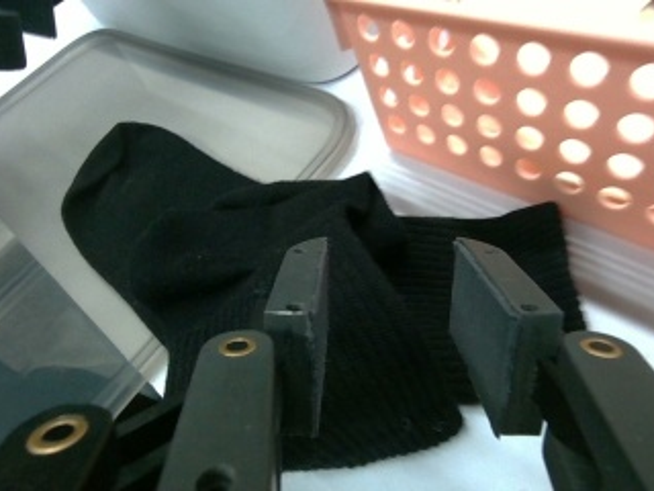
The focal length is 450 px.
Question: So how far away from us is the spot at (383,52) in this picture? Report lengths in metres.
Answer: 0.159 m

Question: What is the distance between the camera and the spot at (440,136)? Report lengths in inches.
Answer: 6.9 in

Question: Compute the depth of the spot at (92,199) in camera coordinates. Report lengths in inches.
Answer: 9.7 in

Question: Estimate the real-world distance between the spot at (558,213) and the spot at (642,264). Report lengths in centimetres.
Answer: 3.2 cm

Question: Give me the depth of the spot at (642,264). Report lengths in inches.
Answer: 5.7 in

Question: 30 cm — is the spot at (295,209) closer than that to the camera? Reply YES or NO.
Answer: YES

